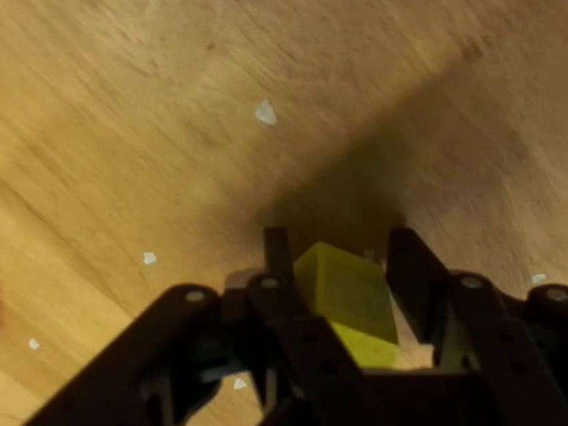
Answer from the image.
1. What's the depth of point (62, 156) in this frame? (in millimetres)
I'd estimate 166mm.
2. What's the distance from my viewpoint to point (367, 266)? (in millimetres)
Roughly 167mm from the viewpoint.
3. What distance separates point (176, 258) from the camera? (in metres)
Approximately 0.184m.
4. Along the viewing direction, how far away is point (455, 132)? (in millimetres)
Its depth is about 154mm.
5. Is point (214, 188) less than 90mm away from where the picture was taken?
No
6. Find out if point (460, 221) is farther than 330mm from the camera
No
